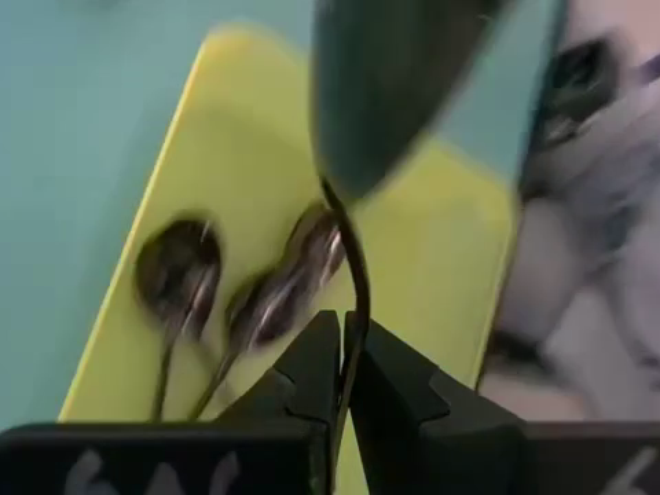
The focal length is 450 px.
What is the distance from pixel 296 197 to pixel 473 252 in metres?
0.11

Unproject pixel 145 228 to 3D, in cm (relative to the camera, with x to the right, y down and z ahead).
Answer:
(-9.1, -0.9, 21.3)

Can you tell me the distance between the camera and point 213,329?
0.756 feet

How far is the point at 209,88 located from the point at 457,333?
7.39 inches

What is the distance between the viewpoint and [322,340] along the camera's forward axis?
8.6cm

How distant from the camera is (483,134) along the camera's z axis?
337mm

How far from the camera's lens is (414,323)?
0.29 m

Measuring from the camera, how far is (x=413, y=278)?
11.76 inches

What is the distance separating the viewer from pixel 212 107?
9.03 inches

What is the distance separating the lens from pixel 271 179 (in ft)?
0.82

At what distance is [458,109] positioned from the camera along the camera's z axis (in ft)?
1.06

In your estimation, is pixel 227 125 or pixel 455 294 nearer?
pixel 227 125

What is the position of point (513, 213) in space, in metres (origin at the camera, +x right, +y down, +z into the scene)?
(0.101, -0.019, 0.253)

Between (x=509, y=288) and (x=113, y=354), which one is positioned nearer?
(x=113, y=354)

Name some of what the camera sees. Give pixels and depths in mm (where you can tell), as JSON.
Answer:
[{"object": "yellow-green tray", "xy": [228, 193], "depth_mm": 236}, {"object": "dark spoon", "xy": [385, 83]}]

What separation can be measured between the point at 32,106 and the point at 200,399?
0.530ft

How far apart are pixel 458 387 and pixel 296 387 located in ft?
0.08

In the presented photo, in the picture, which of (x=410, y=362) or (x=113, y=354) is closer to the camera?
(x=410, y=362)
